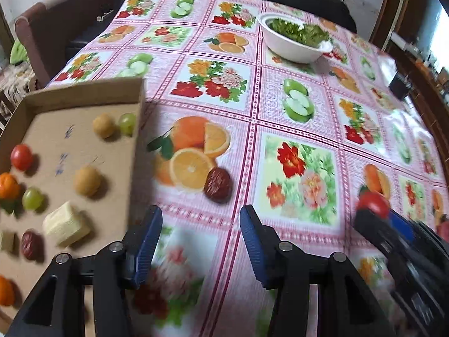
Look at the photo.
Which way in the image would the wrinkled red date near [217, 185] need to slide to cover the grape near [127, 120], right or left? left
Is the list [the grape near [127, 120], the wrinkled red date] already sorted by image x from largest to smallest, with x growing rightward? no
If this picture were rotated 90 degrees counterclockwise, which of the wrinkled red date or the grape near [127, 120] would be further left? the grape
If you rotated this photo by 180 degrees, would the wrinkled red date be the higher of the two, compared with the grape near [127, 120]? yes
